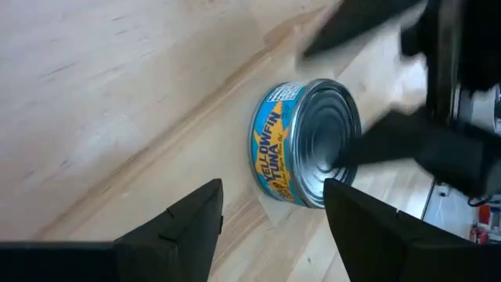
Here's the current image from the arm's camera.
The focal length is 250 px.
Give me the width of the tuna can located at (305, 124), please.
I'd put it at 0.057m.
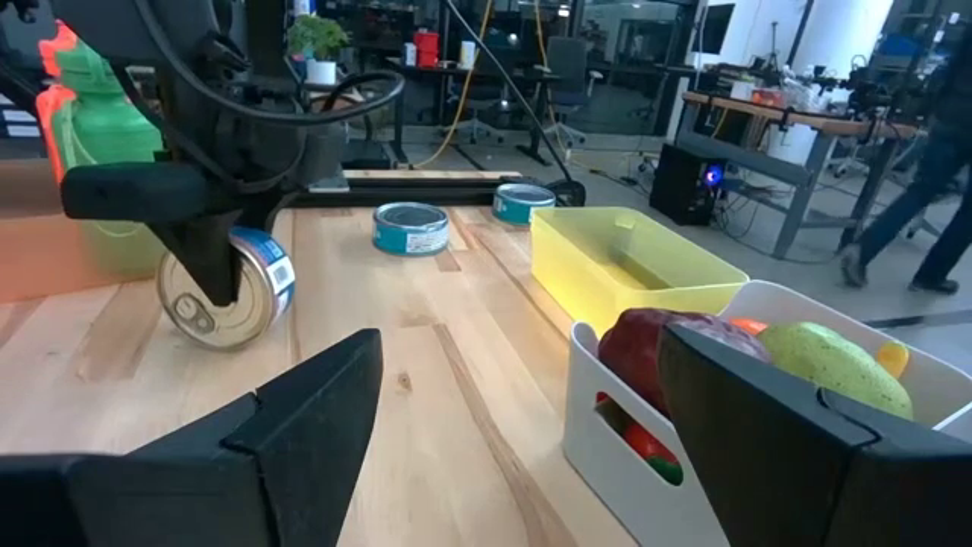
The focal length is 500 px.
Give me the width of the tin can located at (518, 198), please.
I'd put it at 0.079m.
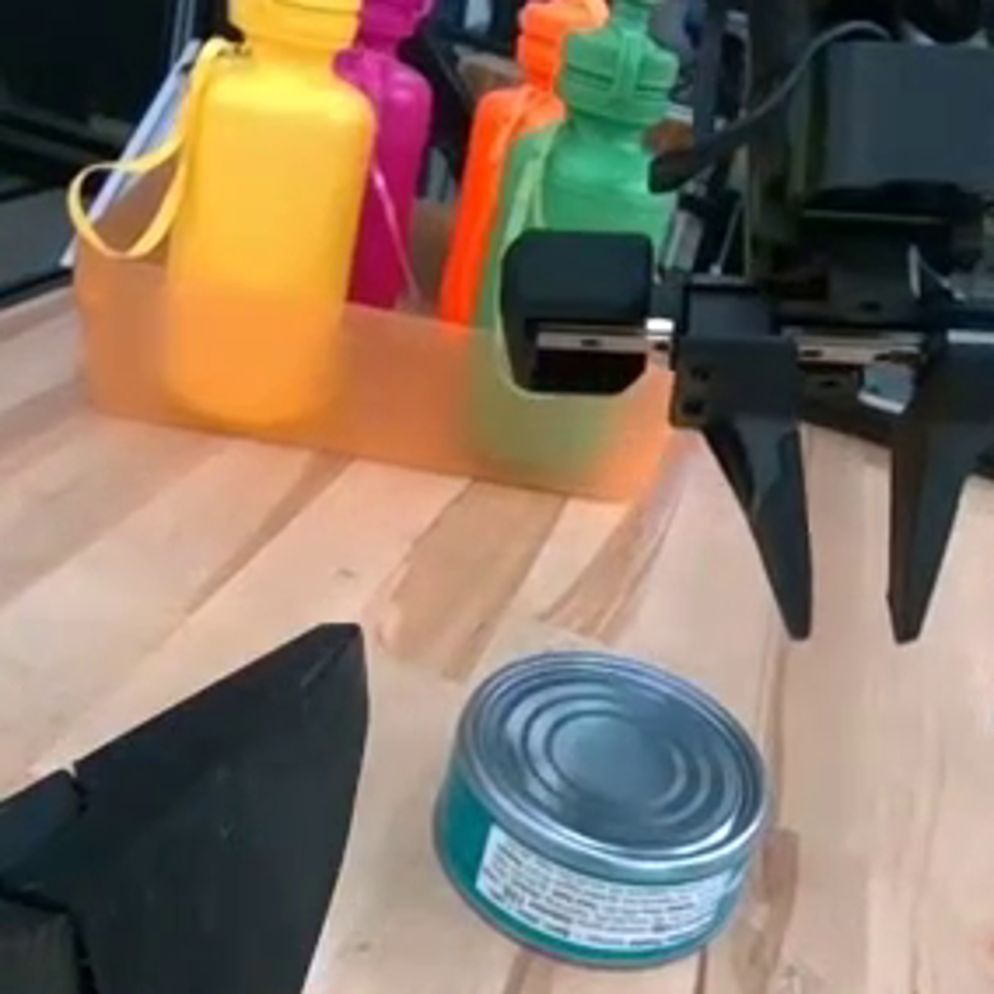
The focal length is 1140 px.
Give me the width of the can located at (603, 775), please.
I'd put it at 0.079m.
